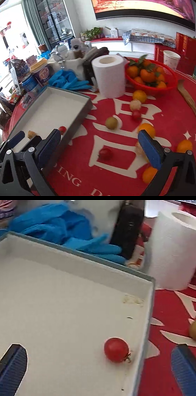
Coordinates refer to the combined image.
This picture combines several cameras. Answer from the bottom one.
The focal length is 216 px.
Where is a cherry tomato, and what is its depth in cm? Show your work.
Position in the image: (116, 350)
Edges: (104, 352), (129, 348)
Apparent span = √((129 − 104)² + (352 − 348)²) = 25 px
Real span ≈ 2.3 cm
Depth = focal length × real span / apparent span = 216 × 2.3 / 25 = 19.9 cm
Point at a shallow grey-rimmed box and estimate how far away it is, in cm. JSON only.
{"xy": [148, 317], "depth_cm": 20.1}
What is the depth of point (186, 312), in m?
0.27
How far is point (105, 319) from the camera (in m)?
0.23
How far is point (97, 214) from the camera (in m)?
0.30
